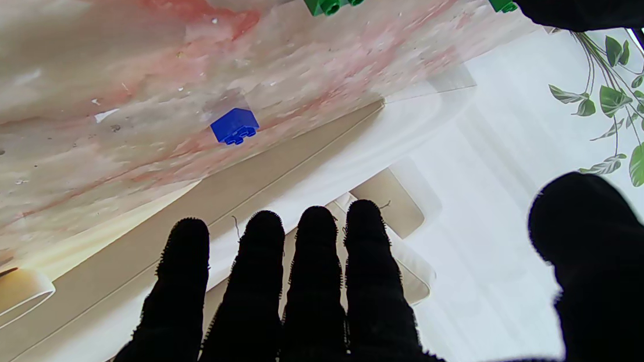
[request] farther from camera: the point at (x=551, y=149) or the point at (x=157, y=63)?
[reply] point at (x=551, y=149)
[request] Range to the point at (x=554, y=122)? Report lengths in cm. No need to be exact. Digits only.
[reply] 74
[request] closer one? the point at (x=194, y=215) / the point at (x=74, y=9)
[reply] point at (x=74, y=9)
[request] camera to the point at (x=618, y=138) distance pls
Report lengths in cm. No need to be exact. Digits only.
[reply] 78
